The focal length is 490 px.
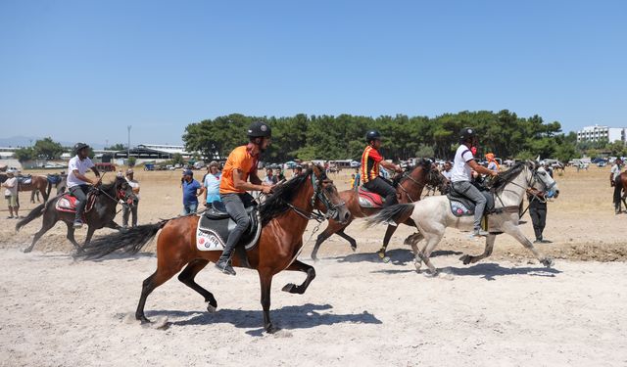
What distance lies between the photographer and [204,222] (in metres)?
6.85

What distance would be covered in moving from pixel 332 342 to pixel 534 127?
8176cm

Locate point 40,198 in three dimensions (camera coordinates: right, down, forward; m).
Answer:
(-18.28, 0.98, 32.88)

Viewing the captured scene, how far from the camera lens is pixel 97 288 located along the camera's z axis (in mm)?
8930

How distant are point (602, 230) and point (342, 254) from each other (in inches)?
347

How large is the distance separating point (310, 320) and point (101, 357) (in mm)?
2772

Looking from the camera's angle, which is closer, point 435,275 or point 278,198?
point 278,198

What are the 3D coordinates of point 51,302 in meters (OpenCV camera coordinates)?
(-4.28, 1.95, 8.02)

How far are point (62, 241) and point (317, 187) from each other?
389 inches

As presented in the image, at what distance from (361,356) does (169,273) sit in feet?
9.55

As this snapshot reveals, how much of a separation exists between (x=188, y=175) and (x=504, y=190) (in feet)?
28.1

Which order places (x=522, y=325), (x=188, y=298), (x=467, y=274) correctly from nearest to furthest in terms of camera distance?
1. (x=522, y=325)
2. (x=188, y=298)
3. (x=467, y=274)

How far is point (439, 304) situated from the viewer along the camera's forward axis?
770 cm

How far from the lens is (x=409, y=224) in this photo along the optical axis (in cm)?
1225

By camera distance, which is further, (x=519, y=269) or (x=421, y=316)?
(x=519, y=269)

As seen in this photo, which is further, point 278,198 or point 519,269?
point 519,269

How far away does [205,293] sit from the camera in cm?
738

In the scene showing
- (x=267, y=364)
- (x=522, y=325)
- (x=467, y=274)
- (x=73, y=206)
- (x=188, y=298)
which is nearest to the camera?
(x=267, y=364)

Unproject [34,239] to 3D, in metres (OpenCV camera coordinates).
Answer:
(-7.08, 1.42, 12.46)

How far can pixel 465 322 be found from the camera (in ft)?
22.5

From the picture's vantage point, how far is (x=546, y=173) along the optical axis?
1041 centimetres

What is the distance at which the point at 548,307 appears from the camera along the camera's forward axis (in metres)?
7.43

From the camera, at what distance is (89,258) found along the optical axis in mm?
7539
